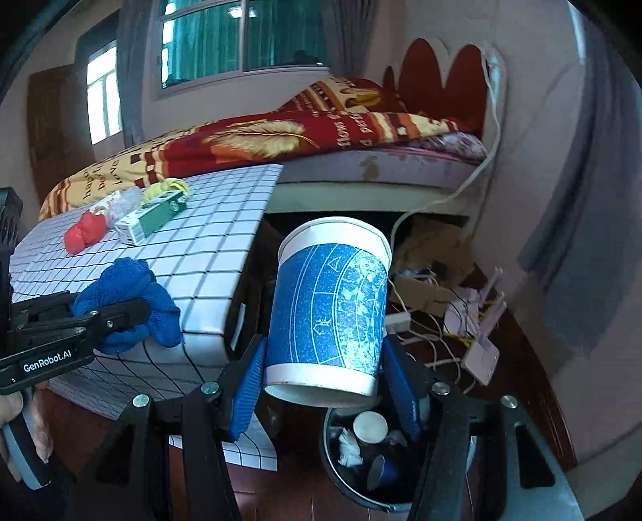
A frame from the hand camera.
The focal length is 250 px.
Q: Could you estimate how far the table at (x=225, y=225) is from the camera?
A: The distance between the lens and the table is 31.8 centimeters.
Q: How far should the jaws open to grab the blue-and-white paper cup at (x=331, y=305)?
A: The true width of the blue-and-white paper cup at (x=331, y=305) is 5.2 centimeters.
Q: Report the point-to-point distance between the black trash bin at (x=341, y=477) and the smaller cup at (x=370, y=429).
A: The real-world distance between the black trash bin and the smaller cup at (x=370, y=429) is approximately 18.1 centimeters.
Q: Please compare the bed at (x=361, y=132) and the crumpled white tissue and say which is nearer to the camera.
A: Of the bed and the crumpled white tissue, the lower depth value goes to the crumpled white tissue.
Q: Report the depth value at the smaller cup at (x=370, y=429).
A: Looking through the camera, the smaller cup at (x=370, y=429) is about 39.7 centimeters away.
Q: I need to know which of the black trash bin and the blue-and-white paper cup at (x=331, y=305) is farther from the camera.
A: Between the black trash bin and the blue-and-white paper cup at (x=331, y=305), the greater distance from the camera belongs to the black trash bin.
